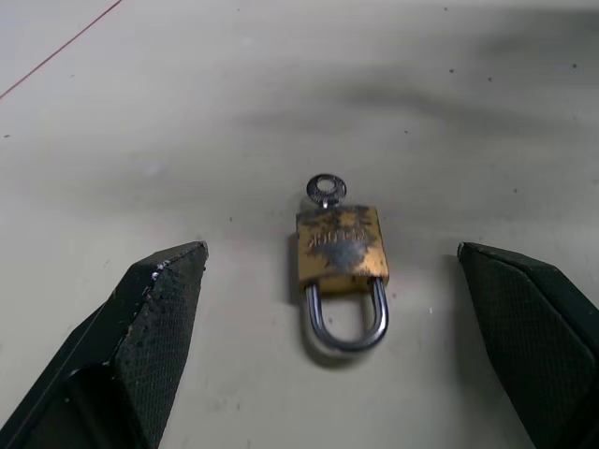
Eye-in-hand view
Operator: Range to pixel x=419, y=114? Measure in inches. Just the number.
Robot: 5.4
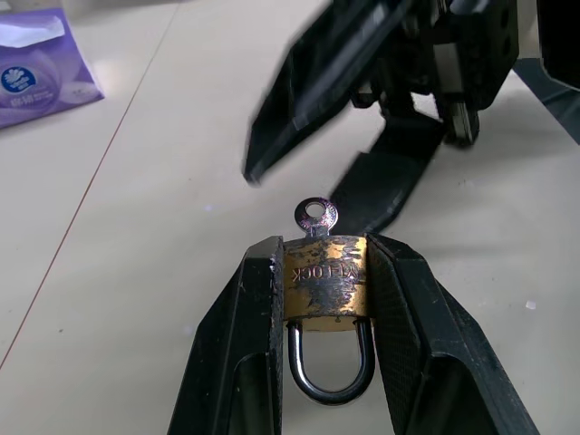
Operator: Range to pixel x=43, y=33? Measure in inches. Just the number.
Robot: 12.4
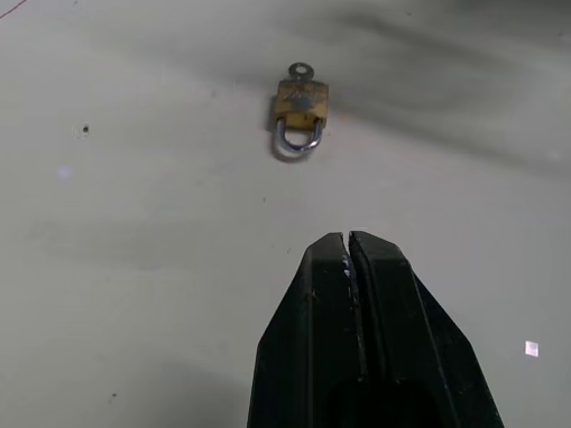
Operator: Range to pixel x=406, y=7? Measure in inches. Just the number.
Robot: 9.9
